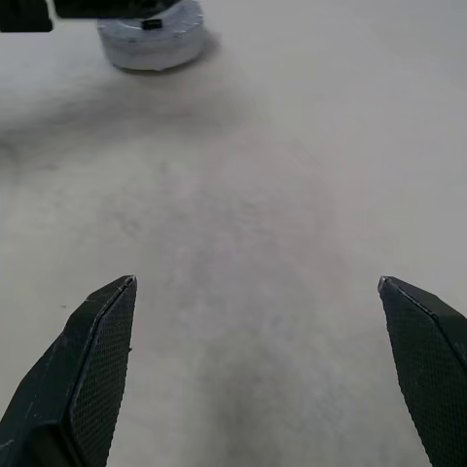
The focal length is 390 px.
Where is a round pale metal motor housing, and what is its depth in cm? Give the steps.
Position in the image: (168, 39)
Opposite edges: (104, 51), (203, 27)
Apparent size = √((203 − 104)² + (51 − 27)²) = 102 px
True size ≈ 8.1 cm
Distance from the camera = focal length × true size / apparent size = 390 × 8.1 / 102 = 31.0 cm
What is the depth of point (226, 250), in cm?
19.5
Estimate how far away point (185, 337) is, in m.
0.165
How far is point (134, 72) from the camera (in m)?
0.305
